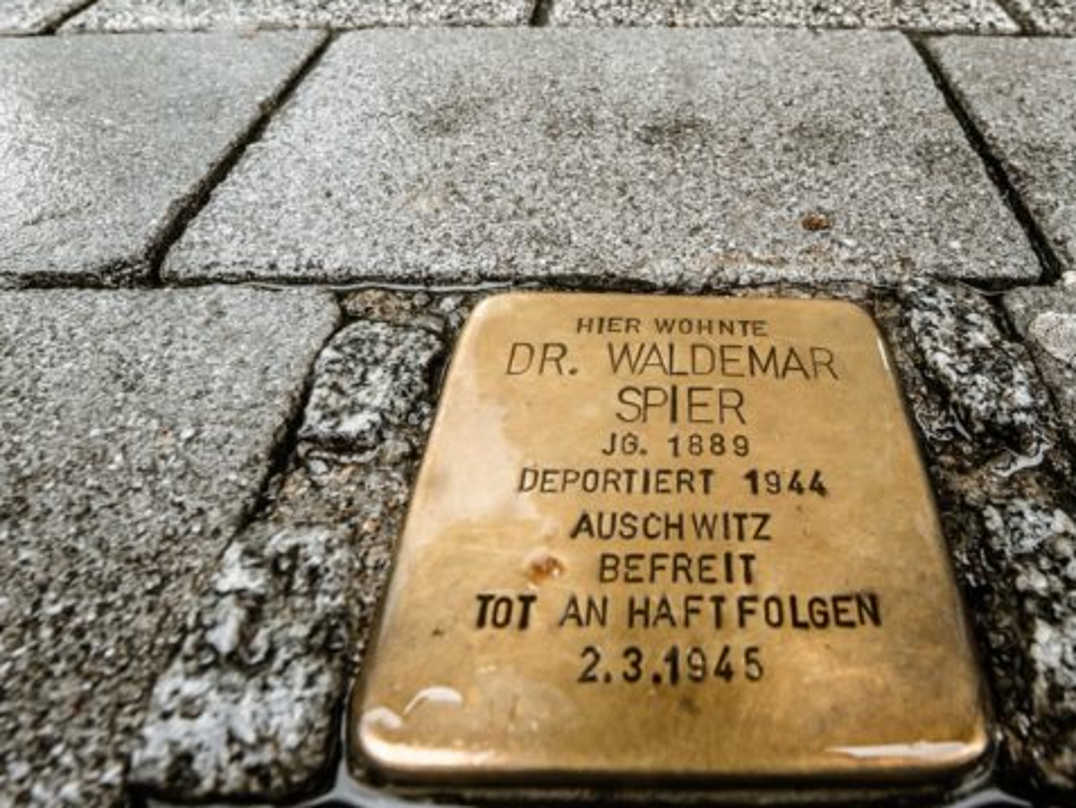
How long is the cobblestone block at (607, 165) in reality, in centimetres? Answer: 20.9 centimetres
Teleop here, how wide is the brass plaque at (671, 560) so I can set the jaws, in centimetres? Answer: 9.5 centimetres
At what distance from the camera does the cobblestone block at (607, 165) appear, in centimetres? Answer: 27.2 centimetres
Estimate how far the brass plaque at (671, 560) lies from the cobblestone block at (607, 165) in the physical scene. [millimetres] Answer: 134 millimetres
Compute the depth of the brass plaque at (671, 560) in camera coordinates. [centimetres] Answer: 16.9 centimetres
